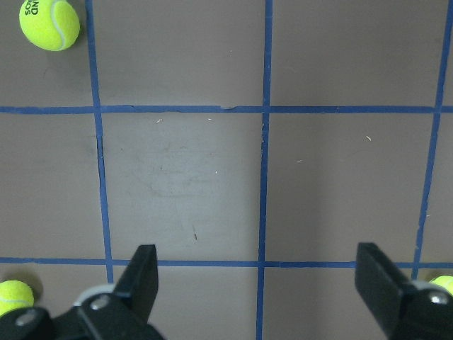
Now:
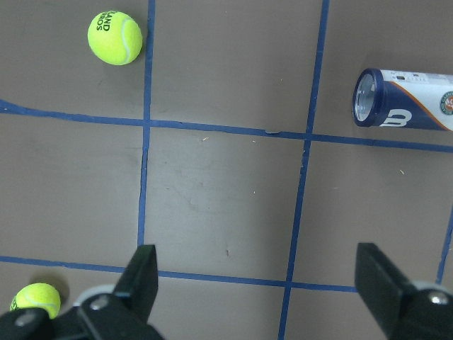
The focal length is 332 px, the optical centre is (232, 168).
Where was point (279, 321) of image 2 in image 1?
[256, 302]
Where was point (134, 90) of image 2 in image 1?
[80, 76]
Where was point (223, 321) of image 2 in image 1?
[199, 306]
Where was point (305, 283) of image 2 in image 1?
[278, 262]
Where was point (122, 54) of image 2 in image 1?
[57, 39]
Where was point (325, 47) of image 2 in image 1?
[274, 11]
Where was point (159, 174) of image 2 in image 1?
[116, 161]
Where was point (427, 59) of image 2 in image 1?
[385, 15]
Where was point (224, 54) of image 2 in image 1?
[168, 29]
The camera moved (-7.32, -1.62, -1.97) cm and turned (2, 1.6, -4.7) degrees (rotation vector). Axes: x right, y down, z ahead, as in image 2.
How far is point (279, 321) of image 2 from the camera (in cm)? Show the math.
Match in image 1: (256, 302)
Lens distortion: small
With the camera's turn undone = (256, 302) rotated by (-2, -1.6, 4.7) degrees = (235, 317)
Shift in x = 235 − 279 = -44 px
Pixels from centre = 235 − 232 = 3 px
Depth = (focal length × move right − pixels from centre × move ahead) / shift = (332 × (-7.32) − 3 × (-1.97)) / (-44) = (-2430.24 − (-5.91)) / (-44) = -2424.33 / (-44) = 55.1 cm
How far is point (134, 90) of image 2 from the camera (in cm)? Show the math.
Match in image 1: (80, 76)
Lens distortion: small
With the camera's turn undone = (80, 76) rotated by (-2, -1.6, 4.7) degrees = (78, 75)
Shift in x = 78 − 134 = -56 px
Pixels from centre = 78 − 232 = -154 px
Depth = (focal length × move right − pixels from centre × move ahead) / shift = (332 × (-7.32) − (-154) × (-1.97)) / (-56) = (-2430.24 − 303.38) / (-56) = -2733.62 / (-56) = 48.8 cm
